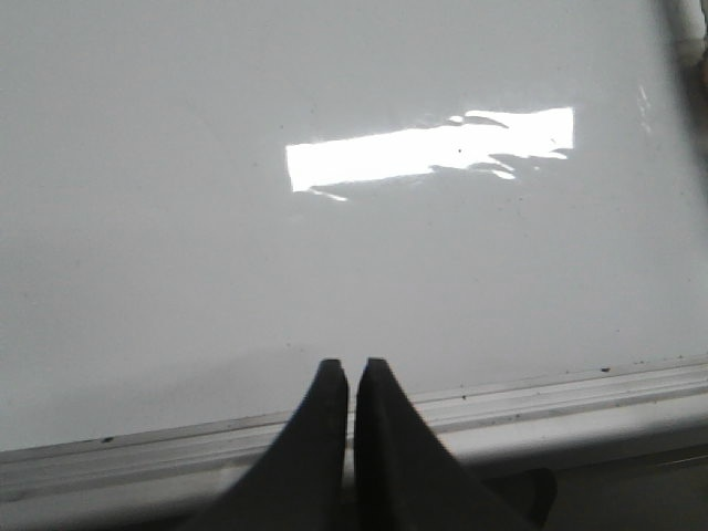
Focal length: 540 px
Of pixel [221, 407] and pixel [572, 65], the one sitting further away is pixel [572, 65].
Given pixel [63, 497] and pixel [477, 66], the farther one from the lens is pixel [477, 66].
In the depth comparison of pixel [412, 464] and pixel [279, 30], the closer one is pixel [412, 464].
Pixel [332, 392] lies at roughly 4 inches from the camera.
The distance separating pixel [279, 30] and pixel [412, 464] is roughly 5 inches.
Measured in 3D, the distance from pixel [332, 392] to pixel [63, 497] is 3 inches.
